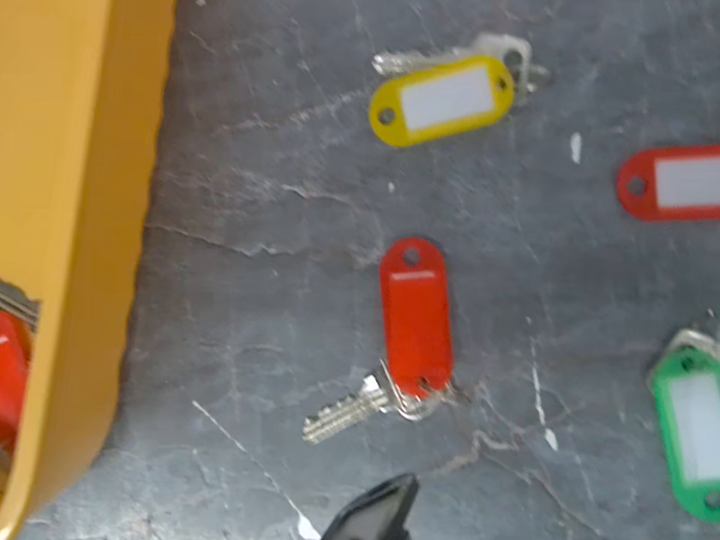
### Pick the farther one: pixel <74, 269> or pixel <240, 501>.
It's pixel <240, 501>.

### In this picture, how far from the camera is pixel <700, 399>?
It's roughly 18.6 cm from the lens.

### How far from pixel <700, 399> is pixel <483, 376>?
Best guess: 6.5 cm.

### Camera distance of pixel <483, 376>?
That's 19.7 cm.

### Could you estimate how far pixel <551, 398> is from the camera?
The camera is 19.5 cm from pixel <551, 398>.

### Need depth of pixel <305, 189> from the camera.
Its depth is about 20.3 cm.

